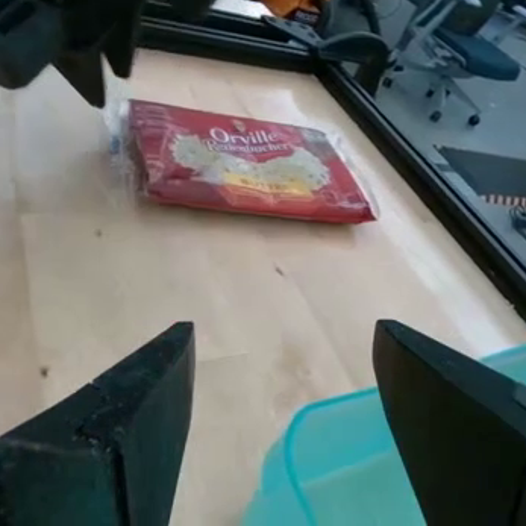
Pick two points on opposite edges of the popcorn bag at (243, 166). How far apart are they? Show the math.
Physical span ≈ 15.9 cm
Edge pixels: (121, 146), (358, 185)
Span in pixels = sqrt((358 - 121)^2 + (185 - 146)^2) = 240 px
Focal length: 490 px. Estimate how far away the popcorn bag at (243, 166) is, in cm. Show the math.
Distance = focal length * physical span / span in pixels = 490 * 15.9 / 240 = 32.5 cm
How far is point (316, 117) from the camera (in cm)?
43.5
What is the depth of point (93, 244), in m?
0.243
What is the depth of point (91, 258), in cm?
23.8
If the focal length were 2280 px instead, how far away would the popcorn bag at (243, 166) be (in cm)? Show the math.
Distance = focal length * physical span / span in pixels = 2280 * 15.9 / 240 = 151.1 cm
